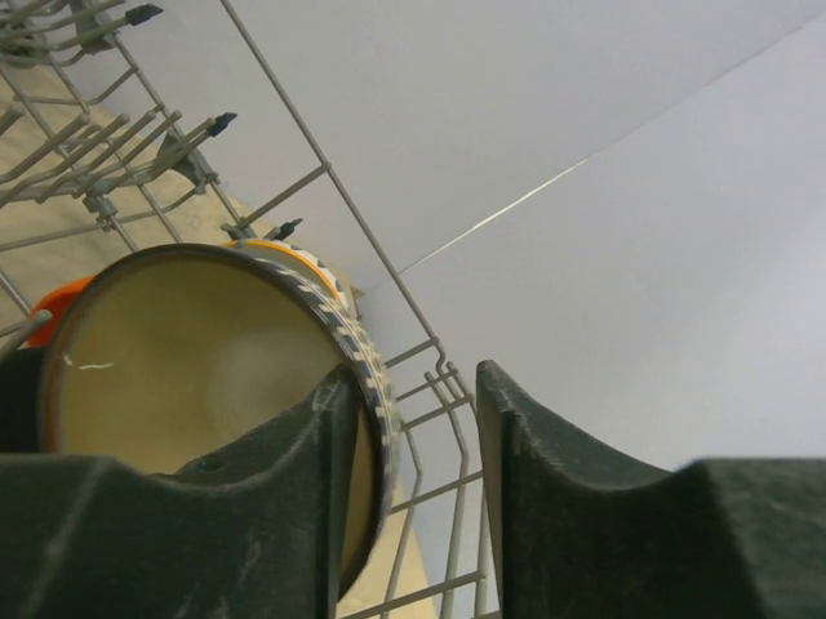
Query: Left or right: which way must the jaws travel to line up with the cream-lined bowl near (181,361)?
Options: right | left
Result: left
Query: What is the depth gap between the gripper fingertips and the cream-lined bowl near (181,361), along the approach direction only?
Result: 0.8 cm.
